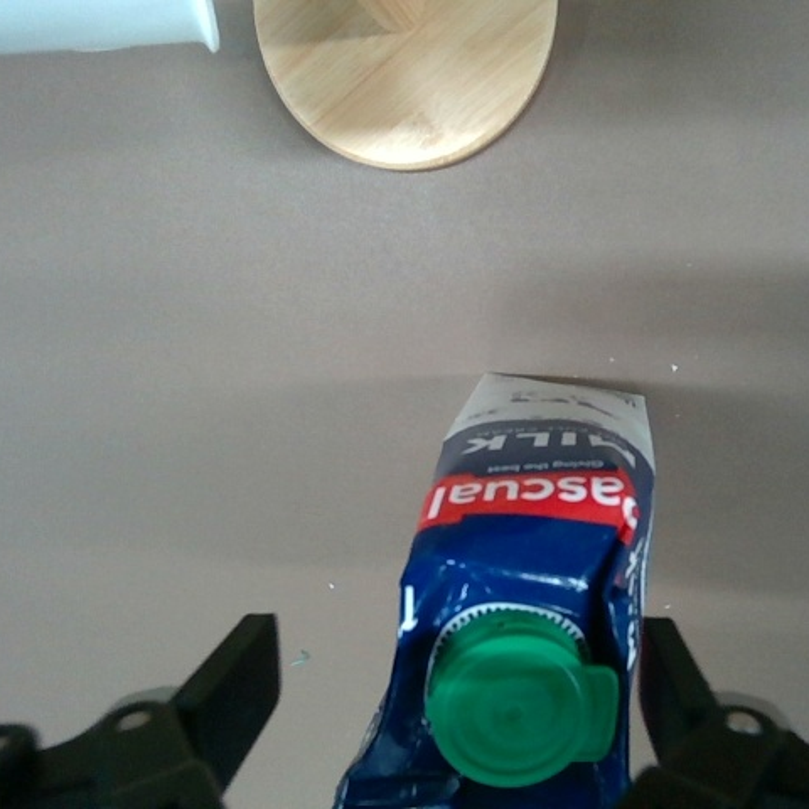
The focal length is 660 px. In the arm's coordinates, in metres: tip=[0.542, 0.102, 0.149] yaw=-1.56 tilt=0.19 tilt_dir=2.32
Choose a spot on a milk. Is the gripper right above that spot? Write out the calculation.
Milk: at (528, 523)
Spot straight below the gripper: (458, 658)
Error right in the picture ~ 0.019 m
Error up in the picture ~ 0.045 m
Picture right, in the arm's axes = (cos(yaw), sin(yaw)) = (cos(-1.56), sin(-1.56)) = (0.011, -1.000)
Picture up, in the arm's axes = (-sin(yaw), cos(yaw)) = (1.000, 0.011)
Move = error right * picture right + error up * picture up = 0.019 * (0.011, -1.000) + 0.045 * (1.000, 0.011) = (0.045, -0.019) m
Target = tip + move = (0.542, 0.102) + (0.045, -0.019) = (0.587, 0.083) m
Length of the move = sqrt(0.045**2 + (-0.019)**2) = 0.049 m
Lined up (within 0.02 m)? 0.049 >= 0.02, so no
